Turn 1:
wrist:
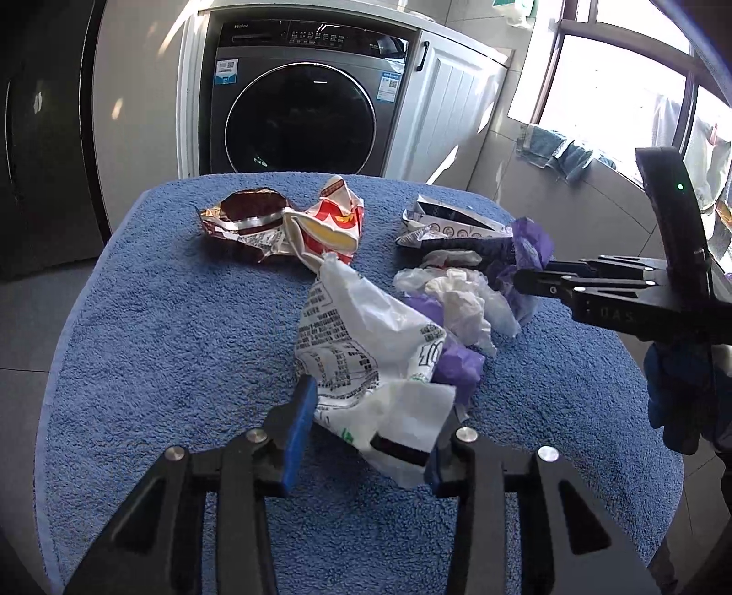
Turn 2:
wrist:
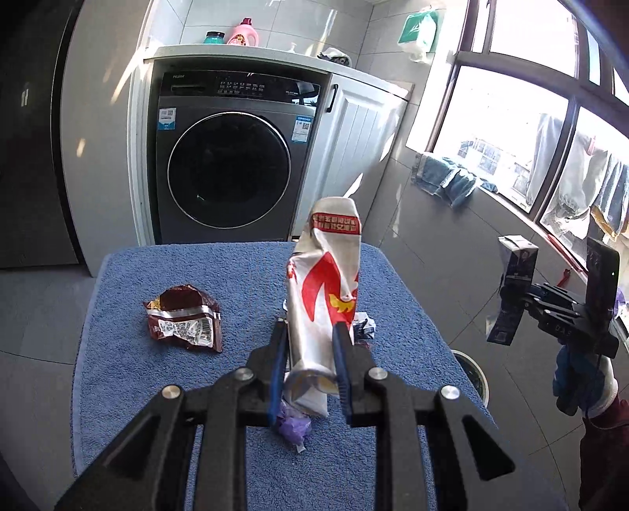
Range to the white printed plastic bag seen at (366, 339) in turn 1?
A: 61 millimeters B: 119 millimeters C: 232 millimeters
B
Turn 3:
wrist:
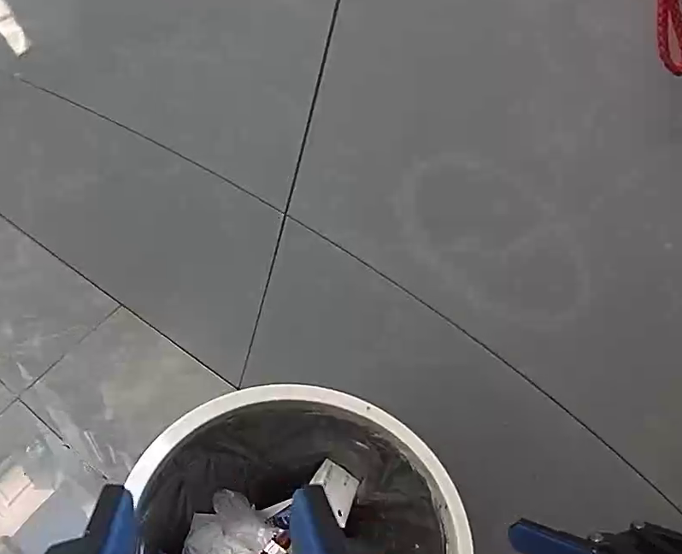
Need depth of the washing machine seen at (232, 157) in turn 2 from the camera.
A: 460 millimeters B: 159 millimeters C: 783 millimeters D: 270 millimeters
C
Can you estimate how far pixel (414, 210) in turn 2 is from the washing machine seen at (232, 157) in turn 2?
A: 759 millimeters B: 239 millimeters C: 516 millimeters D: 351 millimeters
A
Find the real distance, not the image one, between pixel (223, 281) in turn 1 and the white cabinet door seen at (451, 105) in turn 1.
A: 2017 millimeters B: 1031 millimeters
B
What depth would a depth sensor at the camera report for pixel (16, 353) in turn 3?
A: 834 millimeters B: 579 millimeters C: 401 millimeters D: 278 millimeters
B
